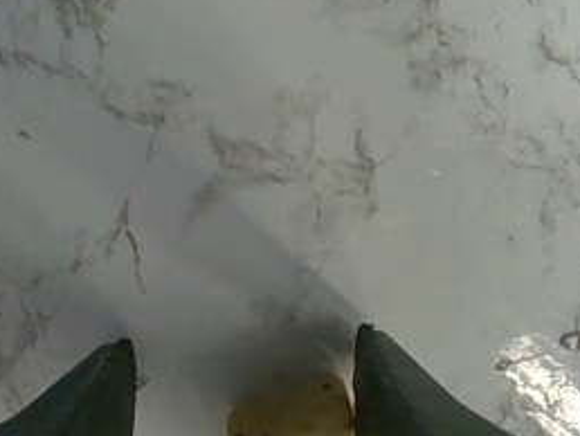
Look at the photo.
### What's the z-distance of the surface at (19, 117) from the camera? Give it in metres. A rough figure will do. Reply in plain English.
The surface at (19, 117) sits 0.13 metres from the camera.

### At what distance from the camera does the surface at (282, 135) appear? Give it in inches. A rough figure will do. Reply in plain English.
From where the picture was taken, the surface at (282, 135) is about 5 inches away.

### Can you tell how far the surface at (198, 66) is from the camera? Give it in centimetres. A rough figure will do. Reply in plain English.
From the lens, the surface at (198, 66) is about 13 centimetres away.

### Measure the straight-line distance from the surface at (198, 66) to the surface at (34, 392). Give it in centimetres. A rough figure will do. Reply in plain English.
distance from the surface at (198, 66) to the surface at (34, 392) is roughly 7 centimetres

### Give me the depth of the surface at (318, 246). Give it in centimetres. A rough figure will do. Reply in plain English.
The camera sees the surface at (318, 246) at a depth of 14 centimetres.

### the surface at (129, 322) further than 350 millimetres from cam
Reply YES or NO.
NO.

